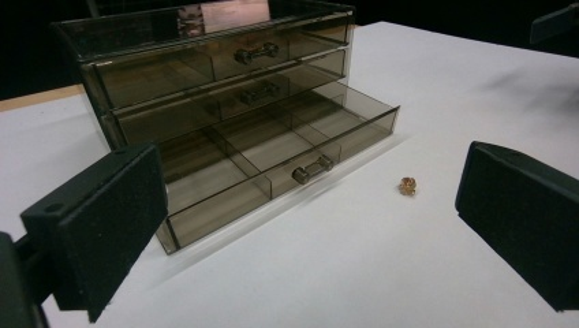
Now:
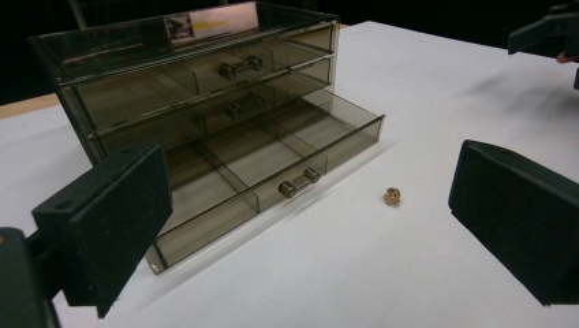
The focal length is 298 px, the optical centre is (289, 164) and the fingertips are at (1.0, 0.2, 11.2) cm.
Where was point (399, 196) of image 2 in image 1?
[414, 185]
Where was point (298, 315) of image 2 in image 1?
[311, 298]
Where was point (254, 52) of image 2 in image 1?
[270, 39]
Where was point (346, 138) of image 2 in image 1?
[360, 127]
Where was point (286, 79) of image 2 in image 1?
[298, 71]
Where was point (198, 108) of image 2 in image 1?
[213, 93]
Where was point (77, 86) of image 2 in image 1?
[96, 64]
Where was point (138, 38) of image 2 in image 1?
[149, 31]
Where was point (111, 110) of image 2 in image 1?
[128, 89]
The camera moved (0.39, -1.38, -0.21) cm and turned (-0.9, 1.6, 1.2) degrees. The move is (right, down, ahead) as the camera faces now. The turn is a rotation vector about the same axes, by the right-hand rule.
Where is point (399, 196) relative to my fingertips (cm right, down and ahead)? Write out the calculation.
Match in image 1: (414, 185)
Lens distortion: small
Without the rotation = (414, 185) rotated by (0.9, -1.6, -1.2) degrees = (405, 178)
Disparity in y = 178 - 196 = -18 px
Pixels from centre = 178 - 164 = 14 px
Depth = (focal length * move down - pixels from centre * move ahead) / disparity = (298 * (-1.38) - 14 * (-0.21)) / (-18) = (-411.24 - (-2.94)) / (-18) = -408.3 / (-18) = 22.7 cm
Right of the camera = (x - centre x) * depth / focal length = (399 - 289) * 22.7 / 298 = 8.4 cm
Down from the camera = (y - centre y) * depth / focal length = (196 - 164) * 22.7 / 298 = 2.4 cm
Offset = (right, down, depth) - fingertips = (8.4, 2.4, 22.7) - (1.0, 0.2, 11.2) = (7.4, 2.2, 11.5) cm
Between the fingers? no
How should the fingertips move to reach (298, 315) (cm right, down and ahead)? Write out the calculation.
Match in image 1: (311, 298)
Lens distortion: small
Without the rotation = (311, 298) rotated by (0.9, -1.6, -1.2) degrees = (305, 292)
Disparity in y = 292 - 315 = -23 px
Pixels from centre = 292 - 164 = 128 px
Depth = (focal length * move down - pixels from centre * move ahead) / disparity = (298 * (-1.38) - 128 * (-0.21)) / (-23) = (-411.24 - (-26.88)) / (-23) = -384.36 / (-23) = 16.7 cm
Right of the camera = (x - centre x) * depth / focal length = (298 - 289) * 16.7 / 298 = 0.5 cm
Down from the camera = (y - centre y) * depth / focal length = (315 - 164) * 16.7 / 298 = 8.5 cm
Offset = (right, down, depth) - fingertips = (0.5, 8.5, 16.7) - (1.0, 0.2, 11.2) = (-0.5, 8.3, 5.5) cm
Between the fingers? no
